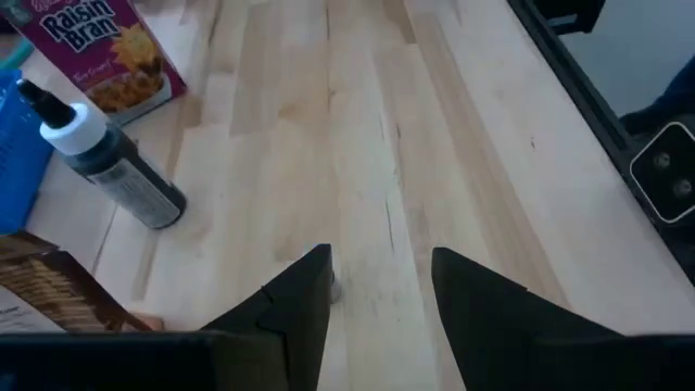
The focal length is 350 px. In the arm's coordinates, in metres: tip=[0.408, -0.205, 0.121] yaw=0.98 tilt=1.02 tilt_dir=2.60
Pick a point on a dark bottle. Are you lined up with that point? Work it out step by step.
Dark bottle: at (109, 163)
Spot straight below the gripper: (386, 351)
Error right in the picture ≈ -0.154 m
Error up in the picture ≈ 0.089 m
Picture right, in the arm's axes = (cos(yaw), sin(yaw)) = (cos(0.98), sin(0.98)) = (0.557, 0.830)
Picture up, in the arm's axes = (-sin(yaw), cos(yaw)) = (-0.830, 0.557)
Move = error right · picture right + error up · picture up = -0.154 · (0.557, 0.830) + 0.089 · (-0.830, 0.557) = (-0.160, -0.078) m
New position = tip + move = (0.408, -0.205) + (-0.160, -0.078) = (0.248, -0.283) m
Distance to move = √((-0.160)² + (-0.078)²) = 0.178 m
Lined up (within 0.02 m)? 0.178 ≥ 0.02, so no
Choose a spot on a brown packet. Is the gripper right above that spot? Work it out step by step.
Brown packet: at (49, 293)
Spot straight below the gripper: (386, 351)
Error right in the picture ≈ -0.131 m
Error up in the picture ≈ 0.004 m
Picture right, in the arm's axes = (cos(yaw), sin(yaw)) = (cos(0.98), sin(0.98)) = (0.557, 0.830)
Picture up, in the arm's axes = (-sin(yaw), cos(yaw)) = (-0.830, 0.557)
Move = error right · picture right + error up · picture up = -0.131 · (0.557, 0.830) + 0.004 · (-0.830, 0.557) = (-0.076, -0.107) m
New position = tip + move = (0.408, -0.205) + (-0.076, -0.107) = (0.332, -0.312) m
Distance to move = √((-0.076)² + (-0.107)²) = 0.131 m
Lined up (within 0.02 m)? 0.131 ≥ 0.02, so no
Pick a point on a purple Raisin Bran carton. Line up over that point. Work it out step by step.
Purple Raisin Bran carton: at (98, 49)
Spot straight below the gripper: (386, 351)
Error right in the picture ≈ -0.216 m
Error up in the picture ≈ 0.215 m
Picture right, in the arm's axes = (cos(yaw), sin(yaw)) = (cos(0.98), sin(0.98)) = (0.557, 0.830)
Picture up, in the arm's axes = (-sin(yaw), cos(yaw)) = (-0.830, 0.557)
Move = error right · picture right + error up · picture up = -0.216 · (0.557, 0.830) + 0.215 · (-0.830, 0.557) = (-0.299, -0.060) m
New position = tip + move = (0.408, -0.205) + (-0.299, -0.060) = (0.109, -0.265) m
Distance to move = √((-0.299)² + (-0.060)²) = 0.305 m
Lined up before the move (within 0.02 m)? 0.305 ≥ 0.02, so no
